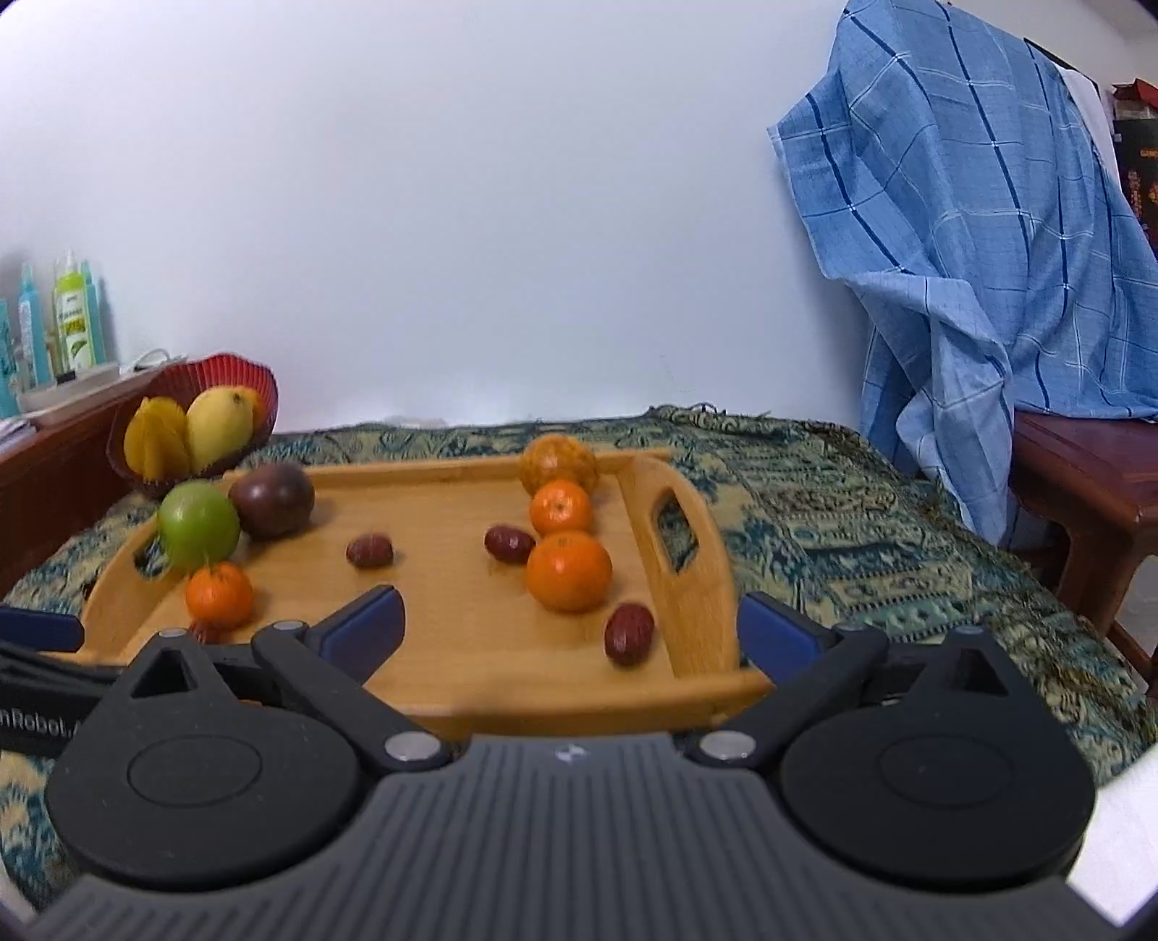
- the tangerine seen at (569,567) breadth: 4.1 centimeters
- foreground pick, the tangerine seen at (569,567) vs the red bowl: the tangerine
